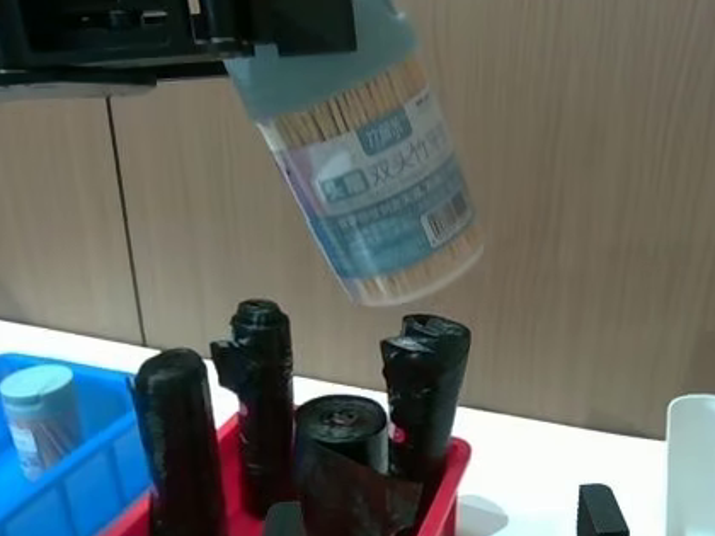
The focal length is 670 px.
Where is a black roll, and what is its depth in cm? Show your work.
Location: (188, 533)
Opposite edges: (153, 486), (220, 477)
Size in the image = sqrt((220 - 153)**2 + (486 - 477)**2) = 68 px
Actual size ~ 3.6 cm
Distance from the camera = focal length * actual size / size in the image = 670 * 3.6 / 68 = 35.5 cm
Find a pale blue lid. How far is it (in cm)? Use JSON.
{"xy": [276, 85], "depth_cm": 16.3}
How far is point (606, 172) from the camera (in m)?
0.540
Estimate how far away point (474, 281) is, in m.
0.608
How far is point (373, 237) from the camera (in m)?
0.183
